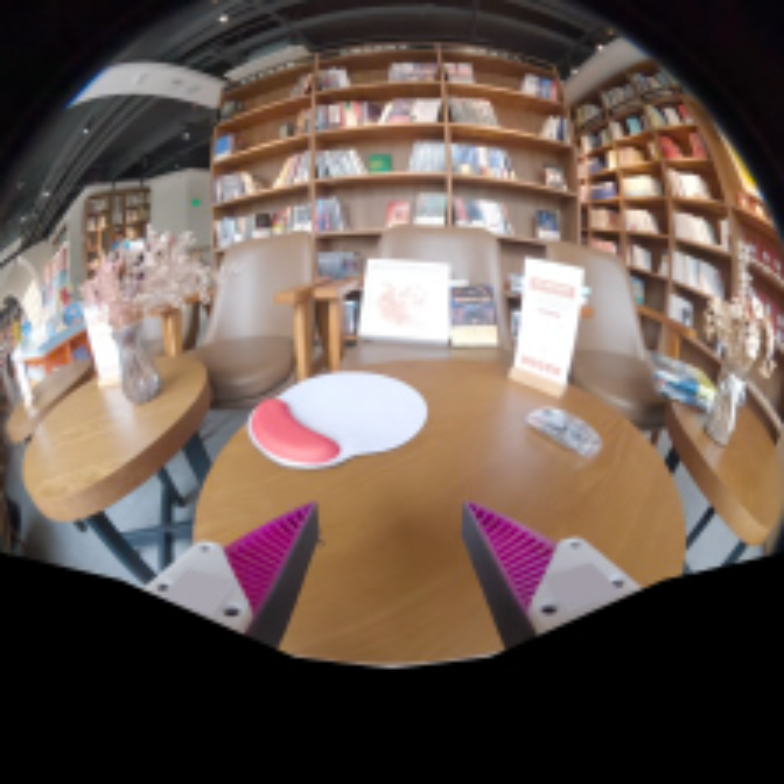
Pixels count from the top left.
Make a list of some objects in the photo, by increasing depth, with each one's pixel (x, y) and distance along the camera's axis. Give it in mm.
- white mouse pad: [358, 411], 441 mm
- white sign stand: [551, 309], 447 mm
- brown leather chair: [614, 365], 855 mm
- book: [474, 323], 980 mm
- brown leather chair: [246, 348], 993 mm
- white picture board: [404, 299], 1025 mm
- brown leather chair: [470, 253], 1030 mm
- book: [554, 176], 1460 mm
- book: [547, 222], 1669 mm
- book: [432, 208], 1675 mm
- book: [379, 162], 1698 mm
- book: [397, 211], 1910 mm

